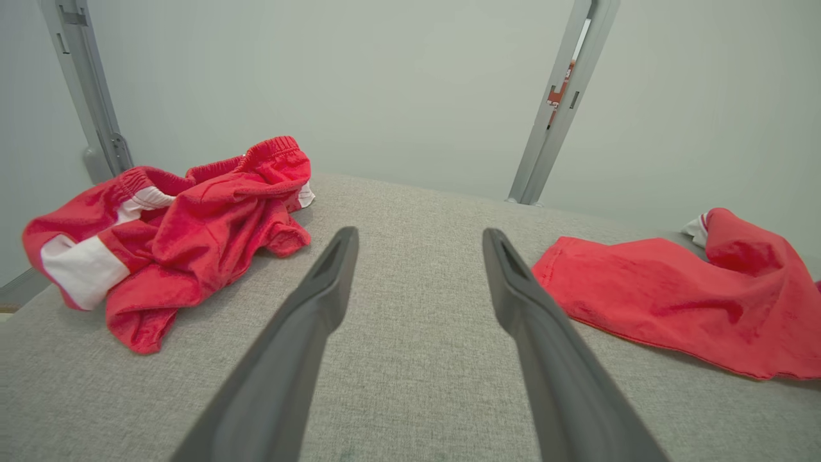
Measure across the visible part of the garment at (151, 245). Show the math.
Actual size ≈ 20.8 cm
Opposite edges: (68, 305), (295, 142)
Size in the image = √((295 - 68)² + (305 - 142)²) = 279 px
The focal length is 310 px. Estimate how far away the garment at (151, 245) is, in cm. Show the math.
Depth = focal length × actual size / size in the image = 310 × 20.8 / 279 = 23.1 cm
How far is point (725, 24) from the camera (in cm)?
55.0
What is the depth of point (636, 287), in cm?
26.7
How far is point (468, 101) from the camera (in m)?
0.657
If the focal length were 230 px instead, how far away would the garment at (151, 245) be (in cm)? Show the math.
Depth = focal length × actual size / size in the image = 230 × 20.8 / 279 = 17.1 cm
